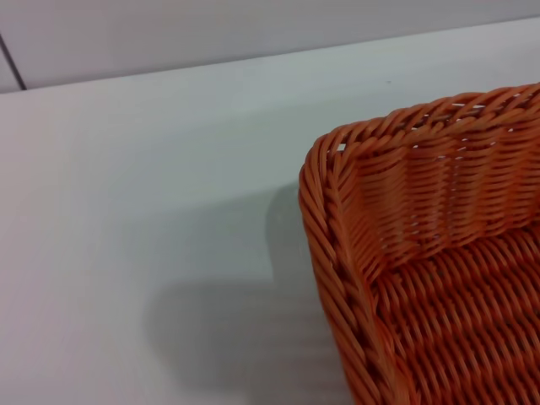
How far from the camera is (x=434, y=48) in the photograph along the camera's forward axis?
16.62 inches

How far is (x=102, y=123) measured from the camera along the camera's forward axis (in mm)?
371

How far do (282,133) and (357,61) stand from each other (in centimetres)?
9.9

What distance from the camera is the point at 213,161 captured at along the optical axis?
0.353 m

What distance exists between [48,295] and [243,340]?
4.50 inches

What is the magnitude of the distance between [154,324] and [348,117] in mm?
201

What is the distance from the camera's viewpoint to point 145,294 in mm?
296

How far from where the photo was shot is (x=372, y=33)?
422mm

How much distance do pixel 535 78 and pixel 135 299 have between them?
1.136 feet

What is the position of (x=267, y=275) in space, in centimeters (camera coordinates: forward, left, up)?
(30.4, -0.2, -4.2)

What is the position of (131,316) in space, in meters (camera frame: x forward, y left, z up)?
(0.288, 0.074, -0.063)

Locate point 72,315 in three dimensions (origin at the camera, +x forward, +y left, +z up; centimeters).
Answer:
(28.9, 10.7, -6.2)

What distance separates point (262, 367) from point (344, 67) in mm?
247

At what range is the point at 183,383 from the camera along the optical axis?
268mm

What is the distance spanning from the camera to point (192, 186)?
1.118ft

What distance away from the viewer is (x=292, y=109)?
38.2 cm

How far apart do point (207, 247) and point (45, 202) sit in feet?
0.360

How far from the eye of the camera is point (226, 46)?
40.1cm

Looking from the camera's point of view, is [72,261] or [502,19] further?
[502,19]

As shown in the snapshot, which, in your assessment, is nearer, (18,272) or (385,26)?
(18,272)
